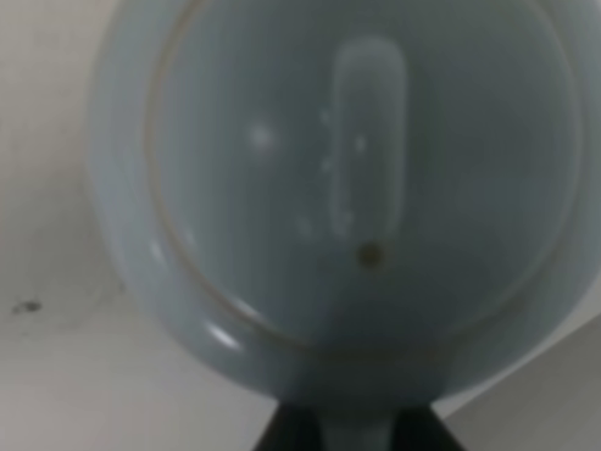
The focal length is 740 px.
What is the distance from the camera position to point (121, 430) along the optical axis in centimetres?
38.9

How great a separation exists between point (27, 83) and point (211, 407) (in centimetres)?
22.6

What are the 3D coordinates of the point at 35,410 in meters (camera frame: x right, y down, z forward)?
(-0.123, 0.086, 0.355)

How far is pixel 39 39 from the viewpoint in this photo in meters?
0.20

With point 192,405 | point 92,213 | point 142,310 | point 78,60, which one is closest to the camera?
point 78,60

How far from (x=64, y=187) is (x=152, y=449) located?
0.21 m

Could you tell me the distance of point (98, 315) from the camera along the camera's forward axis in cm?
30.7

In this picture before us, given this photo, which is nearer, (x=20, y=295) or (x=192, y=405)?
(x=20, y=295)

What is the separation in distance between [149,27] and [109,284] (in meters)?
0.13

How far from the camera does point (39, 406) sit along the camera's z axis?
13.87 inches

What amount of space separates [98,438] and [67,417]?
3.0 cm

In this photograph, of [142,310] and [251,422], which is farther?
[251,422]

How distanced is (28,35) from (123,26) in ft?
0.09

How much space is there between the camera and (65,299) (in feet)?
0.96

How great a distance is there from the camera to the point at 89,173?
0.23m

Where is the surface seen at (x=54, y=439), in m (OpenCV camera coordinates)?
(-0.123, 0.107, 0.380)

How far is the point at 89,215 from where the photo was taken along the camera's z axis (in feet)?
0.86

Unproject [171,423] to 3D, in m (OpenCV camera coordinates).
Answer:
(-0.068, 0.104, 0.396)

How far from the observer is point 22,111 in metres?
0.22

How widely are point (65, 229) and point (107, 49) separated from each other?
0.269ft

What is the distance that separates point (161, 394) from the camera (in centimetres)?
36.9

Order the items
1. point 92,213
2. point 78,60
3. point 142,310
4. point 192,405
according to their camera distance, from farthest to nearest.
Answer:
point 192,405
point 142,310
point 92,213
point 78,60
